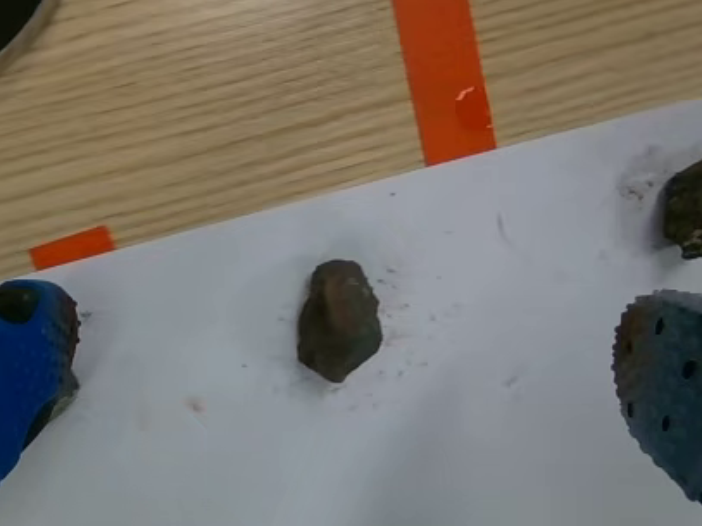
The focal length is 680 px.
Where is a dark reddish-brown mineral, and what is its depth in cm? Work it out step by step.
Location: (337, 326)
Opposite edges: (337, 382), (344, 261)
Apparent size = √((344 - 337)² + (382 - 261)²) = 121 px
True size ≈ 3.0 cm
Distance from the camera = focal length × true size / apparent size = 680 × 3.0 / 121 = 16.9 cm
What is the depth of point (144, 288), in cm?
17.2
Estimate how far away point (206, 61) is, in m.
0.17
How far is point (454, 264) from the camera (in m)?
0.18
